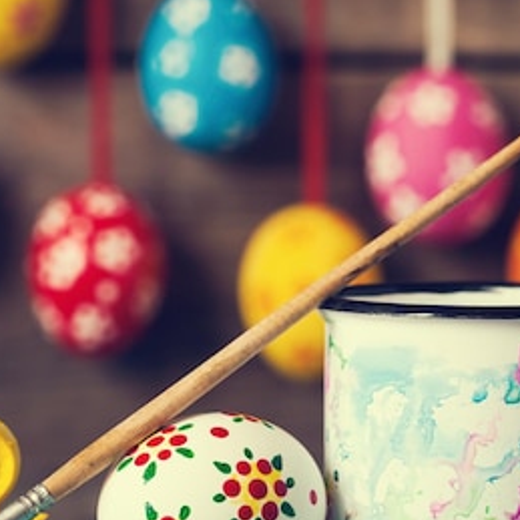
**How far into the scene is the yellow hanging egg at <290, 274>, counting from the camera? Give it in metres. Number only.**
0.76

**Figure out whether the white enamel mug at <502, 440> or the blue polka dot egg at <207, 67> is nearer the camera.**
white enamel mug

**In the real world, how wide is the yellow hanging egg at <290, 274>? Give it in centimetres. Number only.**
4

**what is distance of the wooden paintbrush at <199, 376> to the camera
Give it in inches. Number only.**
24

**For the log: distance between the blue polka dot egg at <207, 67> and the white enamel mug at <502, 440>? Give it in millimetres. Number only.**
204

